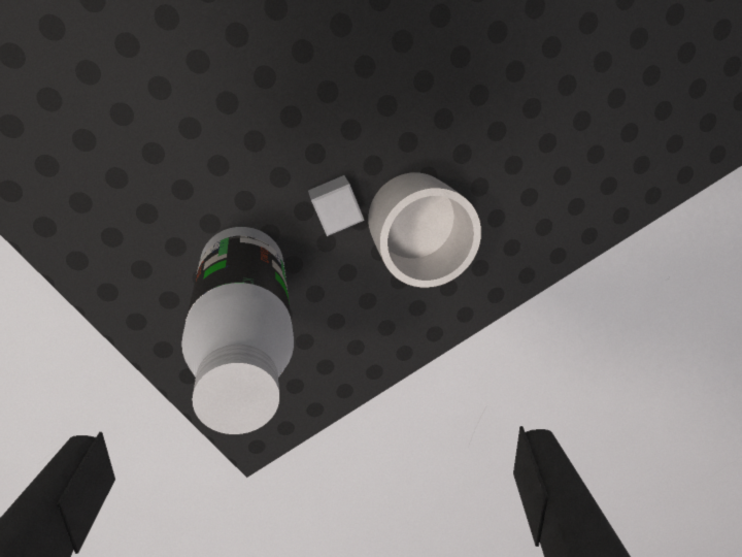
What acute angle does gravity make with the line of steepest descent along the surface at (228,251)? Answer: 0 deg
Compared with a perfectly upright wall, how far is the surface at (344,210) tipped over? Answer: 90 deg
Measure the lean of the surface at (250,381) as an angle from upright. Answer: 90 deg
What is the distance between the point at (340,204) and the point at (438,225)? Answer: 6.1 cm
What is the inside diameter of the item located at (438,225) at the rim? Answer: 4.5 cm
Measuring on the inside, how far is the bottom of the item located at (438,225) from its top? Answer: 3.0 cm
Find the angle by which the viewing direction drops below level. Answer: 64 deg
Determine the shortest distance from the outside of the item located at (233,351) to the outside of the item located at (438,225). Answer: 5.0 cm
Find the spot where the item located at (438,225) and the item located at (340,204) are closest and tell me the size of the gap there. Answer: 0.5 cm
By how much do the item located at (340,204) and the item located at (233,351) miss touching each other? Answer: 2.7 cm
